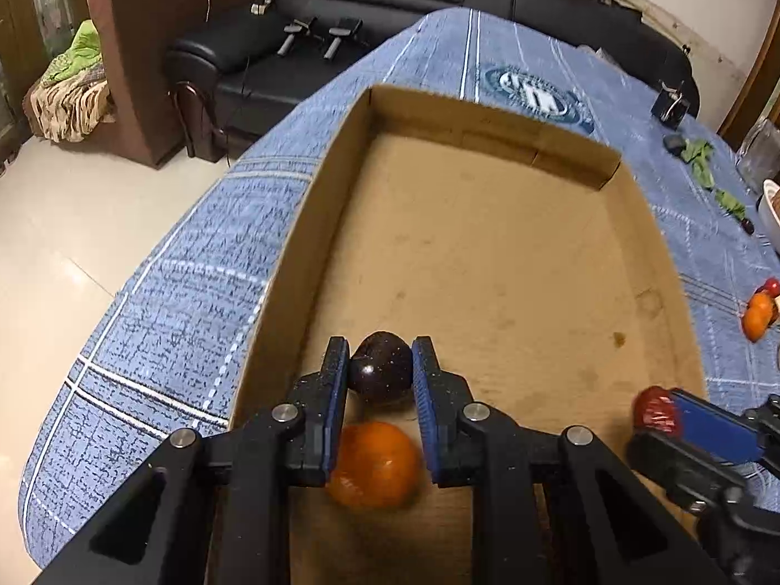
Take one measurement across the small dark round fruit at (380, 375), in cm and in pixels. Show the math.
Real span ≈ 2.7 cm
Opposite edges: (380, 331), (380, 404)
Apparent span = 404 - 331 = 73 px
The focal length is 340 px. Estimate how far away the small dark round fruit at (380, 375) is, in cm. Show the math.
Distance from the camera = focal length * real span / apparent span = 340 * 2.7 / 73 = 12.6 cm
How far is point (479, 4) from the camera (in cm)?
96.5
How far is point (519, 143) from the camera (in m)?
0.226
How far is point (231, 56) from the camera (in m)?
0.952
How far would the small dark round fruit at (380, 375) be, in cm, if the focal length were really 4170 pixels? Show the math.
Distance from the camera = focal length * real span / apparent span = 4170 * 2.7 / 73 = 154.2 cm
